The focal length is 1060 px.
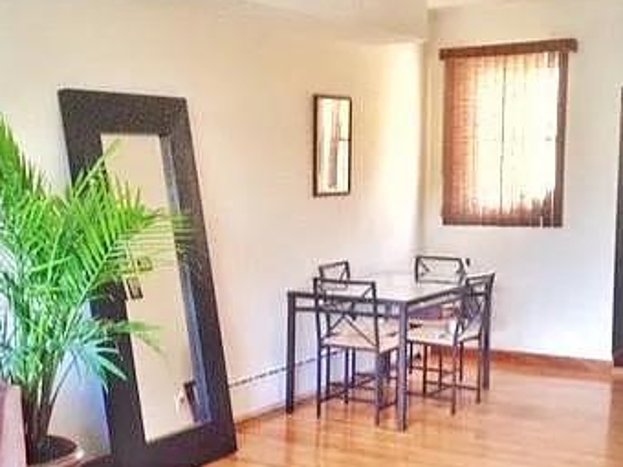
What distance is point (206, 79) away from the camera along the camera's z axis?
5403 millimetres

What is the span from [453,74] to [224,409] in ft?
11.5

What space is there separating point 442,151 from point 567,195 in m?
0.96

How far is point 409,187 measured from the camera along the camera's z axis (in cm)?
755

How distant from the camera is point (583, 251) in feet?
23.8

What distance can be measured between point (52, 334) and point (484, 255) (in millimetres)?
4590

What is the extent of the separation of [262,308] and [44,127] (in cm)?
191

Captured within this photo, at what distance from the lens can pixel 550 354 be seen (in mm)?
7389

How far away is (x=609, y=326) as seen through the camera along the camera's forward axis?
7.20 m

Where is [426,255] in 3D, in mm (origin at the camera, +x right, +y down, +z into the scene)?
(819, 160, 7730)

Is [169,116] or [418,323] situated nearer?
[169,116]

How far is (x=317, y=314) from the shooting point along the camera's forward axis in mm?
5994

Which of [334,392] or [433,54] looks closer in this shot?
[334,392]

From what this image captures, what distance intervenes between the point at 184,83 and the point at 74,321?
2.01 m

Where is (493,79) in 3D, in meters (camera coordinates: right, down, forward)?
(1.25, -1.06, 7.52)

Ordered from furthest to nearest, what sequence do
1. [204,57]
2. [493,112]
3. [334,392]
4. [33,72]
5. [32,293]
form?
[493,112]
[334,392]
[204,57]
[33,72]
[32,293]

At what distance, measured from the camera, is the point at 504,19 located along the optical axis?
7.47 meters

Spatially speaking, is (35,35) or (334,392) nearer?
(35,35)

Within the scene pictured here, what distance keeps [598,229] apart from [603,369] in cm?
92

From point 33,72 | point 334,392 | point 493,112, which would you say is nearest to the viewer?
point 33,72

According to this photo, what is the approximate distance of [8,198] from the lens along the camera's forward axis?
3.44 m

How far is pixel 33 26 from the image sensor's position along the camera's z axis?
4.37 m

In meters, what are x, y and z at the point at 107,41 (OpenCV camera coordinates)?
(-0.92, -0.86, 4.76)
